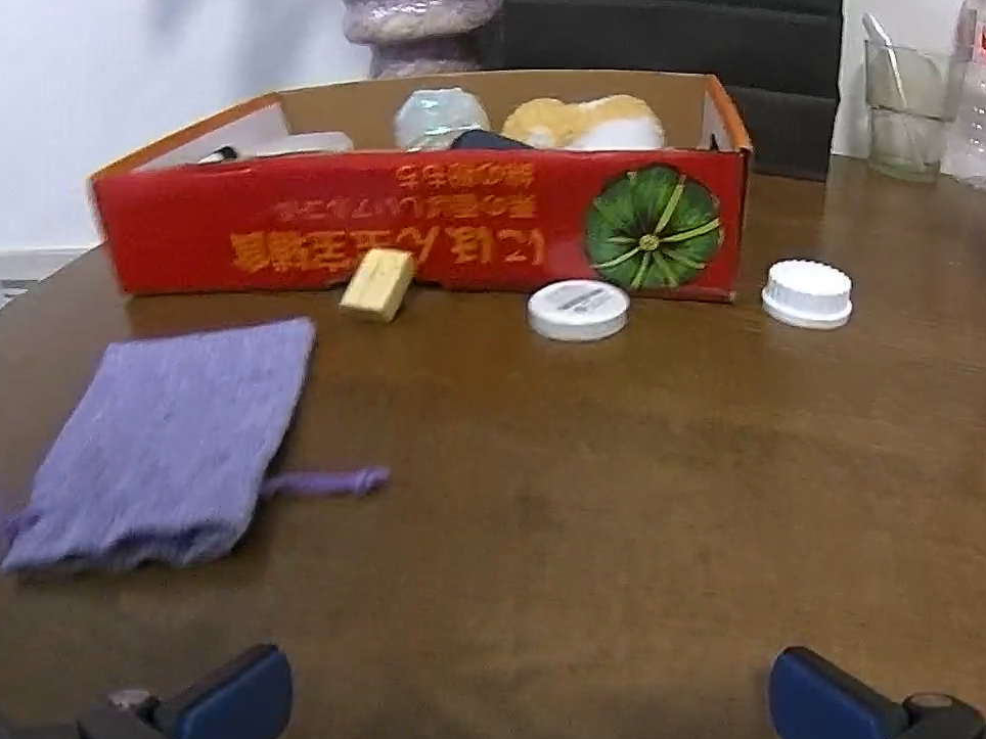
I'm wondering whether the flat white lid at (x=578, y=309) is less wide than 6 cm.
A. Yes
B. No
A
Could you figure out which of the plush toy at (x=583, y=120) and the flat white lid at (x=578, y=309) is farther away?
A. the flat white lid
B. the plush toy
B
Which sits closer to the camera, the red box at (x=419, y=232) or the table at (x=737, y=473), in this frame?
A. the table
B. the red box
A
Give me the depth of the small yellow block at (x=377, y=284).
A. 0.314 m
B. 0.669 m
A
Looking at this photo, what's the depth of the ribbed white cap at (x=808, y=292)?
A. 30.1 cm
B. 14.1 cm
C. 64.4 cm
A
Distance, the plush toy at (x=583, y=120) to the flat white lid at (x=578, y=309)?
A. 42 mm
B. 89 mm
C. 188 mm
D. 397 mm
C
